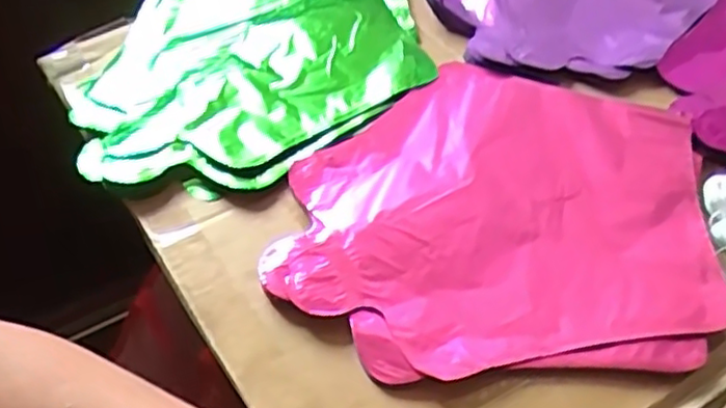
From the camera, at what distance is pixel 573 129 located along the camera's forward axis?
1.522 ft

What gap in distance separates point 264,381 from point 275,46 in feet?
0.926

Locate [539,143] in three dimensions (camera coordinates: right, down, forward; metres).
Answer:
(0.113, -0.038, 0.454)

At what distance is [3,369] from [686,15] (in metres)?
0.529

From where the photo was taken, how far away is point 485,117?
470mm

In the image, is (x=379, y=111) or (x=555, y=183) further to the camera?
(x=379, y=111)

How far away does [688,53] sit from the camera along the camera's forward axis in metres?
0.516

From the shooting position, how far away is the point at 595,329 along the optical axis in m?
0.354

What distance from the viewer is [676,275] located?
0.374m

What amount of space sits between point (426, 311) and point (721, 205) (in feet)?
0.620

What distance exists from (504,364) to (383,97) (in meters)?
0.219

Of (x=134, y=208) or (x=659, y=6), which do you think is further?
(x=659, y=6)

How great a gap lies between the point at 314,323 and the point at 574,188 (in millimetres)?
180

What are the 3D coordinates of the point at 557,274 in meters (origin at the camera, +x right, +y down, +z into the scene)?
(0.105, 0.038, 0.382)

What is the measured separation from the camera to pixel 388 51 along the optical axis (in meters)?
0.528

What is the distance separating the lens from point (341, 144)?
45.8 cm

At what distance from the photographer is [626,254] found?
0.389 meters

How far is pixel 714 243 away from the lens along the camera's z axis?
39.6 centimetres

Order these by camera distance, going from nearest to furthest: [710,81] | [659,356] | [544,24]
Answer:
[659,356]
[710,81]
[544,24]

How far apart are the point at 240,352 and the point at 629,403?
7.56 inches

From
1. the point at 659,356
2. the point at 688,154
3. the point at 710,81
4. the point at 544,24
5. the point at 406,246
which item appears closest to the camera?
the point at 659,356

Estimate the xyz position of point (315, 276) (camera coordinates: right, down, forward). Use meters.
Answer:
(-0.025, 0.039, 0.375)

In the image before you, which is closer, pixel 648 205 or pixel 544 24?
pixel 648 205
